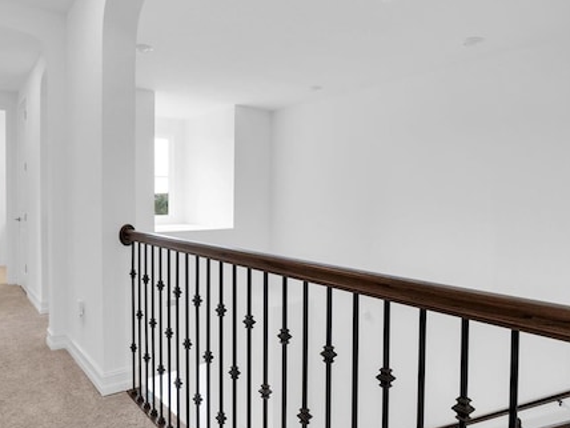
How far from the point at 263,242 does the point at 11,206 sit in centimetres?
351

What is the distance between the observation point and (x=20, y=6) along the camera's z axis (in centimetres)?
288

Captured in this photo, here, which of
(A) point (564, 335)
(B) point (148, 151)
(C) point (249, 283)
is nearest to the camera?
(A) point (564, 335)

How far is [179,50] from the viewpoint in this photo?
391 centimetres

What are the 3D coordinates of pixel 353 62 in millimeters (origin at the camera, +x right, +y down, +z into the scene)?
(659, -1492, 4328)

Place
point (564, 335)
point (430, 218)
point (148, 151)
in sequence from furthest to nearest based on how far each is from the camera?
point (148, 151), point (430, 218), point (564, 335)

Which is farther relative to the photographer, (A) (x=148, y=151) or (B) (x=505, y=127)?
(A) (x=148, y=151)

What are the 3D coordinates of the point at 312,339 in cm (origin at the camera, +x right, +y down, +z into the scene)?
(37, 180, 637)

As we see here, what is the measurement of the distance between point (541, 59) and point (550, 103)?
1.28 feet

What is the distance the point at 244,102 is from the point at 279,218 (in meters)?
1.79

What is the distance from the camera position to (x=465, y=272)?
4.43 metres

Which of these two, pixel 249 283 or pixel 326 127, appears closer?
pixel 249 283

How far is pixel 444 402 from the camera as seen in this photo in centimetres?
486

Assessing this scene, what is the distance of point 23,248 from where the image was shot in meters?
4.97

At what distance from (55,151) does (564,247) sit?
4093mm

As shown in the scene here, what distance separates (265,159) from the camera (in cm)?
663

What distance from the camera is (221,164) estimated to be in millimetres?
6602

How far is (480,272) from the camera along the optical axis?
14.2 ft

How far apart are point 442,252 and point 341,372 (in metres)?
2.54

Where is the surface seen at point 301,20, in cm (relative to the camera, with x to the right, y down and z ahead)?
(12, -147, 330)

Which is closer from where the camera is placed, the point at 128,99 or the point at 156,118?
the point at 128,99

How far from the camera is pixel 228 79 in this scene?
16.0 ft

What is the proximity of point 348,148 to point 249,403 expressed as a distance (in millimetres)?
4461
